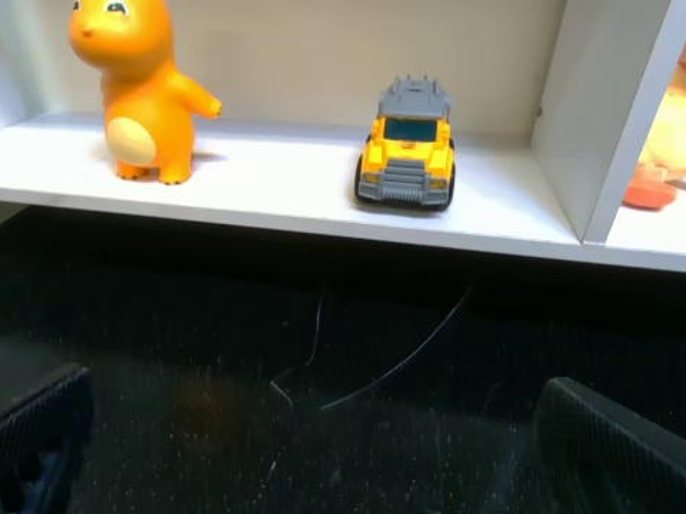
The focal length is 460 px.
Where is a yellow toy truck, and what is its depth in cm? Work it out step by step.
Position in the image: (408, 169)
Edges: (369, 137), (453, 145)
Apparent span = sqrt((453 - 369)^2 + (145 - 137)^2) = 84 px
Real span: about 5.2 cm
Distance from the camera = focal length * real span / apparent span = 460 * 5.2 / 84 = 28.5 cm
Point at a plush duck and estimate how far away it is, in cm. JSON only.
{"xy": [678, 150], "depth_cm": 30.0}
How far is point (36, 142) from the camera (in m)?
0.451
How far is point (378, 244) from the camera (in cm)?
44.1
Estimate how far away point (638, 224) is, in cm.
28.2
